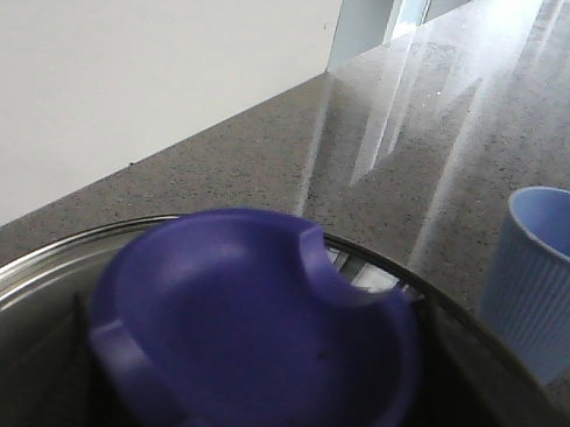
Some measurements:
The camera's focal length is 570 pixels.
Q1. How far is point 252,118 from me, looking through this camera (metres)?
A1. 0.586m

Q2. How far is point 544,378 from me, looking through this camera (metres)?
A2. 0.368m

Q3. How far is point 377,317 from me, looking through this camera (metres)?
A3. 0.099m

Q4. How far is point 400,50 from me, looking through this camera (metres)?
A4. 0.844m

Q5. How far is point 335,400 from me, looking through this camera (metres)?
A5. 0.093m

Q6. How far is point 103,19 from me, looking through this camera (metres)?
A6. 0.379m

